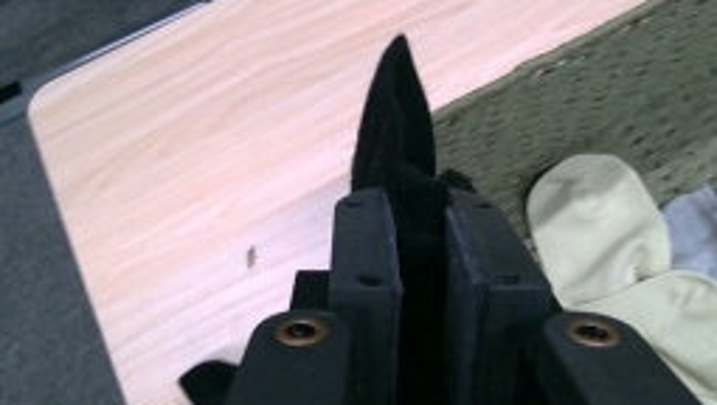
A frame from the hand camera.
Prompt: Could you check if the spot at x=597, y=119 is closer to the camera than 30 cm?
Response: nope

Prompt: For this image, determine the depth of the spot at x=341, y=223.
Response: 10.5 cm

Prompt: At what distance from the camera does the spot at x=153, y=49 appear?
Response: 50.3 cm

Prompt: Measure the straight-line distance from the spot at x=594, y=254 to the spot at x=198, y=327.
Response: 25.7 cm

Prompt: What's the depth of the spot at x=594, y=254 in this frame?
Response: 37.0 cm

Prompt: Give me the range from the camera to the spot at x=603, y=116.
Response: 39.3 cm

